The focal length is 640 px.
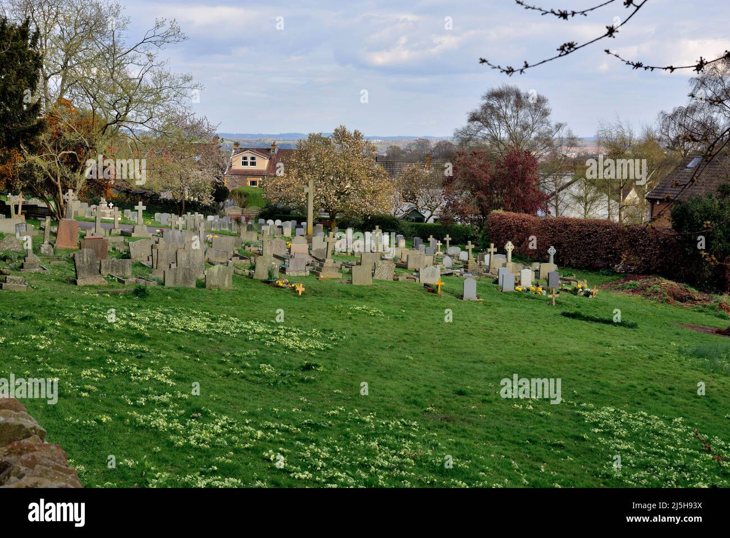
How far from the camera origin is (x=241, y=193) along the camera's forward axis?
6550 centimetres

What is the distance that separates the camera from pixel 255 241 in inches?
1211

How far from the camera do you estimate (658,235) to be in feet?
103

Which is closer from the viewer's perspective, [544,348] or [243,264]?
[544,348]

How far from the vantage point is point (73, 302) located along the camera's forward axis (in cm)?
1519

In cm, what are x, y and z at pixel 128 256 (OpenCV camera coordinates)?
(-840, -46, 2278)

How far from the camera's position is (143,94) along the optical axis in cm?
3281

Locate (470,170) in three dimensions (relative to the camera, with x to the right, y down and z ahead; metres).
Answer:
(7.94, -7.42, 48.06)

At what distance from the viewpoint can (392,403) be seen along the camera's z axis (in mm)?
11281

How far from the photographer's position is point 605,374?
14852 millimetres

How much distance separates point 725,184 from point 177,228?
1071 inches

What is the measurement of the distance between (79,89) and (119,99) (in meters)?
2.33

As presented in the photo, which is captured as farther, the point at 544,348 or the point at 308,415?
the point at 544,348

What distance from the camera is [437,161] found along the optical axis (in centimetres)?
7556

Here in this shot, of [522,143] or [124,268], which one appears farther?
[522,143]

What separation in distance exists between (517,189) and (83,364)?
39.7 m

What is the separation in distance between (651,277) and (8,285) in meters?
26.7

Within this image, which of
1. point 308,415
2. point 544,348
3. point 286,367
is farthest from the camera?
point 544,348

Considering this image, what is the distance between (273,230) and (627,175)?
27.7m

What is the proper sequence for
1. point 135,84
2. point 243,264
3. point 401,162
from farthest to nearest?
point 401,162 > point 135,84 > point 243,264

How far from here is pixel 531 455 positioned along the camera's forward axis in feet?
30.7

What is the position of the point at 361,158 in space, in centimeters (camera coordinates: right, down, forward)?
(-27, -820, 4775)

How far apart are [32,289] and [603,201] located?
49.9 meters
